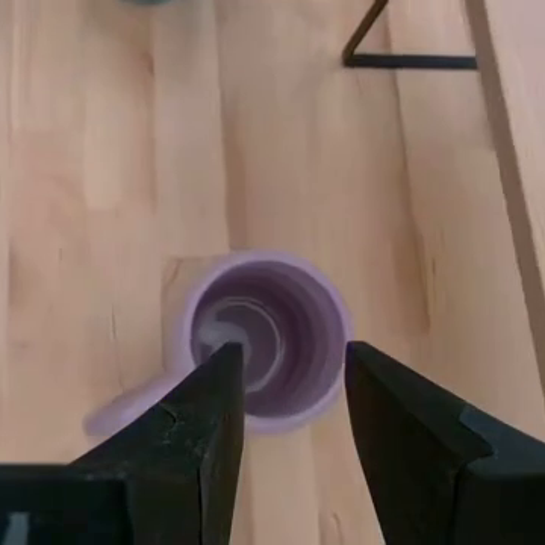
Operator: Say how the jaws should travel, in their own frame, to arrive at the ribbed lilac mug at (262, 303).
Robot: left by 0.005 meters / down by 0.069 meters / forward by 0.189 meters
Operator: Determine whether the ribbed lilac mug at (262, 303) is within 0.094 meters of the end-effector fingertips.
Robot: no
